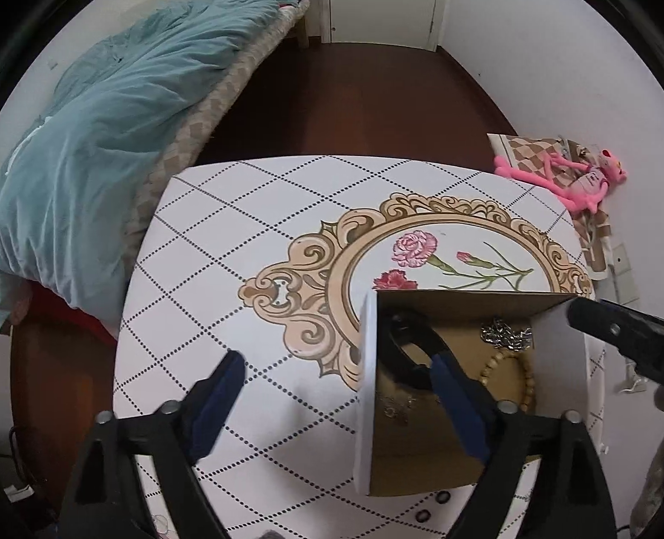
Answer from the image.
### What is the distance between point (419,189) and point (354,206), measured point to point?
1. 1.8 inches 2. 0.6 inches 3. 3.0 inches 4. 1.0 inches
3

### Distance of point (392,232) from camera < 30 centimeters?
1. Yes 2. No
1

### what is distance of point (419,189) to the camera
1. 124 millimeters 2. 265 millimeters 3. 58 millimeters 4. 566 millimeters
2

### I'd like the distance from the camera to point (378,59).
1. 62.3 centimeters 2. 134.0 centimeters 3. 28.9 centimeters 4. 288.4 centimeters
2

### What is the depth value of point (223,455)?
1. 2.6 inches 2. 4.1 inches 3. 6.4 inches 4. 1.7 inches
3

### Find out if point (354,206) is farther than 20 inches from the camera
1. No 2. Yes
1

